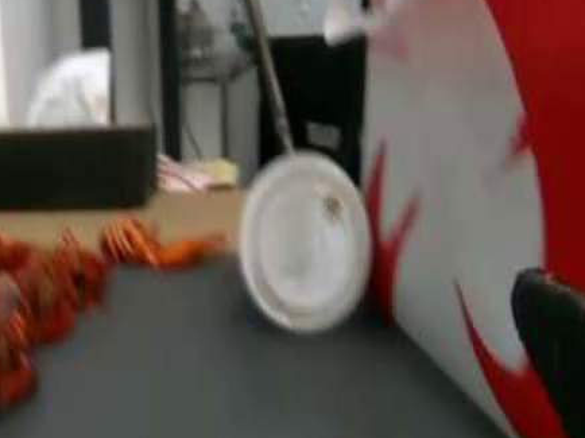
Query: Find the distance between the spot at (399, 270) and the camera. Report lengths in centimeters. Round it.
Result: 44 centimeters
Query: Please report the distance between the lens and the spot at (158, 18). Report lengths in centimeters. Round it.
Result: 133 centimeters
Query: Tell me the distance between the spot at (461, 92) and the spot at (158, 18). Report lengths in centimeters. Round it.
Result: 107 centimeters
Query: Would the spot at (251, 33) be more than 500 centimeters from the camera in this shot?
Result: no
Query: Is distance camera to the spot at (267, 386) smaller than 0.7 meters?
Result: yes
